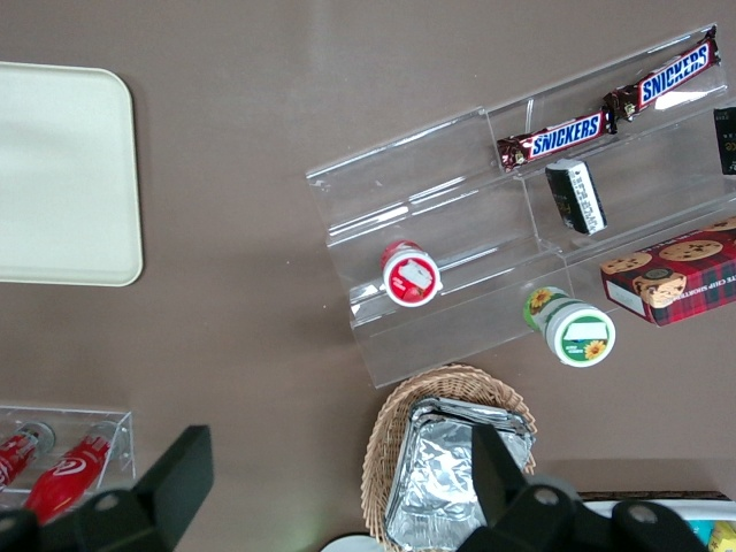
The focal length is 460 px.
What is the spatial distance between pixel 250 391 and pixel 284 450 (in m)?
0.102

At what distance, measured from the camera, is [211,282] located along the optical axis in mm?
594

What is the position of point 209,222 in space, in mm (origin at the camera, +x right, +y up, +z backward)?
(-208, 63, -576)

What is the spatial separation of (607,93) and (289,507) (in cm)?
69.9

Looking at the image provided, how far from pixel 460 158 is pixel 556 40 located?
0.556 ft

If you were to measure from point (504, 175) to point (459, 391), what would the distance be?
29.6 centimetres

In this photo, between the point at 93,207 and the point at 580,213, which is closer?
the point at 580,213

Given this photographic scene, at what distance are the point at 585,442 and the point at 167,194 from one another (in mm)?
666

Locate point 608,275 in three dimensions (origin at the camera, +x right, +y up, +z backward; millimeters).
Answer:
(232, -3, -455)

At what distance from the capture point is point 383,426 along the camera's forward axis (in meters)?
0.610

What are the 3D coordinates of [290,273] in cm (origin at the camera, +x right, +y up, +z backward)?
(-11.0, -0.1, -59.5)

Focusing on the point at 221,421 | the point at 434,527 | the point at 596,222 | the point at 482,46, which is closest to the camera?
the point at 596,222

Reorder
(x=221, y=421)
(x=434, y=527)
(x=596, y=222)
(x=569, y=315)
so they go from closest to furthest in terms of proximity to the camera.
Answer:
1. (x=569, y=315)
2. (x=596, y=222)
3. (x=434, y=527)
4. (x=221, y=421)

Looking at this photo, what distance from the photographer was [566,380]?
639 mm

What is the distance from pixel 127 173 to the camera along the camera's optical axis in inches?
21.89

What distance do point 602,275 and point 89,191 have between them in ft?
1.966

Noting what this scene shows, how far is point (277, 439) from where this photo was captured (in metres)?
0.653

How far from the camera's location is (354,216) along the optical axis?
574mm

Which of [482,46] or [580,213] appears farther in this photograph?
[482,46]

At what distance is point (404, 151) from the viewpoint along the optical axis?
55.4 cm

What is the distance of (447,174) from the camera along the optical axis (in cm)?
56.4

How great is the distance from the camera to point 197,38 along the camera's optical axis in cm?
52.1
